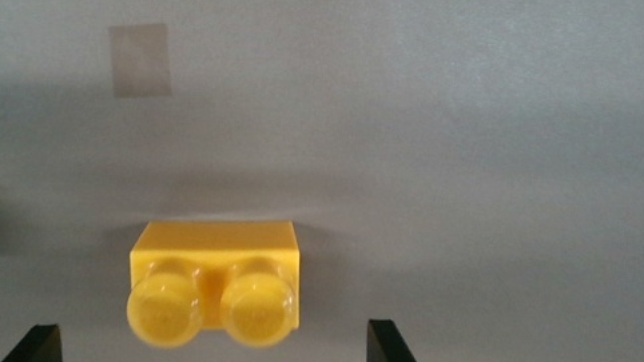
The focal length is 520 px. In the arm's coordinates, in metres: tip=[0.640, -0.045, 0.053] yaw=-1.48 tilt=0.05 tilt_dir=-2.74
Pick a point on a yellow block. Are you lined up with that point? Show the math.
Yellow block: at (226, 277)
Where the gripper would land: (219, 315)
Error right in the image ~ 0.002 m
Error up in the image ~ 0.008 m
Image right, in the arm's axes = (cos(yaw), sin(yaw)) = (cos(-1.48), sin(-1.48)) = (0.091, -0.996)
Image up, in the arm's axes = (-sin(yaw), cos(yaw)) = (0.996, 0.091)
Move = error right * image right + error up * image up = 0.002 * (0.091, -0.996) + 0.008 * (0.996, 0.091) = (0.008, -0.001) m
Goal = tip + move = (0.640, -0.045) + (0.008, -0.001) = (0.648, -0.046) m
Length of the move = sqrt(0.008**2 + (-0.001)**2) = 0.008 m
Lined up (within 0.02 m)? 0.008 < 0.02, so yes
